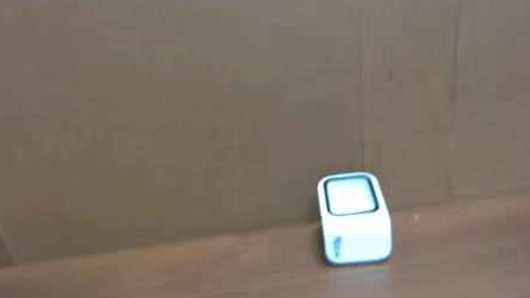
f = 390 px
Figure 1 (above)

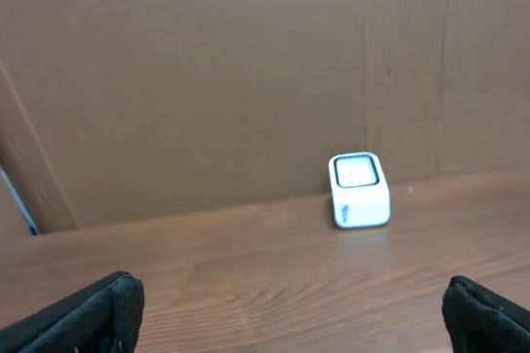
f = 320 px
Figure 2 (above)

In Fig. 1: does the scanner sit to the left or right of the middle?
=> Right
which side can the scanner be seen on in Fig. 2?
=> Right
